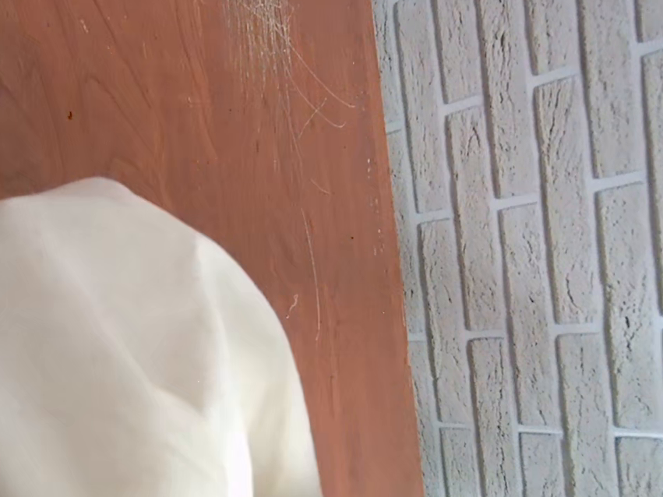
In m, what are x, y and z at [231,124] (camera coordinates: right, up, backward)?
(-0.076, 0.085, -0.396)

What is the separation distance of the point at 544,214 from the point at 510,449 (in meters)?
0.273

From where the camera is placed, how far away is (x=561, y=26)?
70.1 centimetres

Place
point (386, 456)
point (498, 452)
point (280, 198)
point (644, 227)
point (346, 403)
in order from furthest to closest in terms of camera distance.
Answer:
point (498, 452), point (644, 227), point (386, 456), point (346, 403), point (280, 198)

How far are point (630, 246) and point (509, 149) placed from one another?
0.159 m

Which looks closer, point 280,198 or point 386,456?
point 280,198

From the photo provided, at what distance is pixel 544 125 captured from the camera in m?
0.709

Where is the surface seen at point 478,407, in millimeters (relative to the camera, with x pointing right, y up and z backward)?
(180, -198, -743)

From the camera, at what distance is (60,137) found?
245 mm

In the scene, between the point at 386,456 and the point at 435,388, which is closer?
the point at 386,456

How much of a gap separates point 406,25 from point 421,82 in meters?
0.072

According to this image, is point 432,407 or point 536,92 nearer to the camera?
point 536,92

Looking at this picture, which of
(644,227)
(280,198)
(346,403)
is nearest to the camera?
(280,198)

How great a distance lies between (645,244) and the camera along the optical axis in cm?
67.5

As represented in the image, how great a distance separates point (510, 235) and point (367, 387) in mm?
269

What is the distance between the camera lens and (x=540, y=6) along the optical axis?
2.328 ft

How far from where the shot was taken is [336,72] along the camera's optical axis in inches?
23.37

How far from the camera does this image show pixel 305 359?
45.8 cm

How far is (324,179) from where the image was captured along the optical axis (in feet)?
1.755

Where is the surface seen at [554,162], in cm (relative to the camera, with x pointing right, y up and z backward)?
(23.5, 8.4, -70.6)

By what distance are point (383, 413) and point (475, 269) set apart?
0.225 m

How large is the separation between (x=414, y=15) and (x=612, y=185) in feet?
0.982

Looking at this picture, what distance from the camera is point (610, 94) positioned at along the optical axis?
2.245ft
